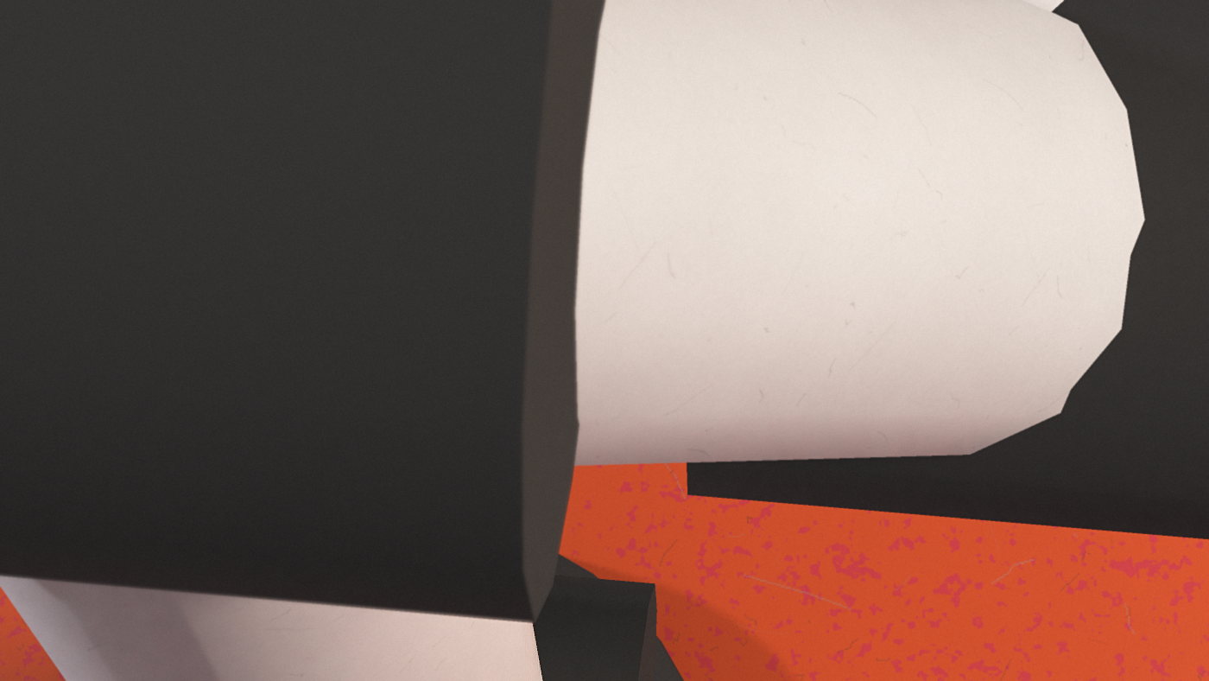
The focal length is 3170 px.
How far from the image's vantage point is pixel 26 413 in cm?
29.0

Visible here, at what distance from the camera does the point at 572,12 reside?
30.1 centimetres

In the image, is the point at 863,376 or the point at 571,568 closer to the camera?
the point at 863,376

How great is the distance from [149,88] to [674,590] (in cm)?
46.8

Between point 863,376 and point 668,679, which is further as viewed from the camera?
point 668,679

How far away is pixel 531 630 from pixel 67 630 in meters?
0.138

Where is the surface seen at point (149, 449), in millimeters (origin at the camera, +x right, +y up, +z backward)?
(-42, -10, -292)

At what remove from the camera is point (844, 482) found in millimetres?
458

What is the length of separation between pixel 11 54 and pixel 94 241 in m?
0.018

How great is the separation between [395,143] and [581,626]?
296 mm

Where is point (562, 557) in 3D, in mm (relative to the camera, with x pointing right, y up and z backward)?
(-9, -49, -709)

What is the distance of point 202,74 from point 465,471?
1.69 inches

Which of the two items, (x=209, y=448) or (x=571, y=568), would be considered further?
(x=571, y=568)

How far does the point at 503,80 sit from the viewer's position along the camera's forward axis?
0.279 m

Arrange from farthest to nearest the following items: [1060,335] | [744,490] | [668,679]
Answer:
1. [668,679]
2. [744,490]
3. [1060,335]

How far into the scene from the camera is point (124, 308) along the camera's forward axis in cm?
28.4

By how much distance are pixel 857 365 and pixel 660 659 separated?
12.69 inches

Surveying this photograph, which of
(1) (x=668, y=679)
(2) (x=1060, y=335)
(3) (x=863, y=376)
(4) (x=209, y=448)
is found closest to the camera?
(4) (x=209, y=448)

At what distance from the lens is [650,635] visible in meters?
0.592

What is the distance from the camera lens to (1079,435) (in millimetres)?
441

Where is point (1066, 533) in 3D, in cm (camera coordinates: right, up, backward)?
(10.7, -4.5, -73.5)

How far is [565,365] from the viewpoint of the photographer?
0.329 metres

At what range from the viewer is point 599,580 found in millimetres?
592
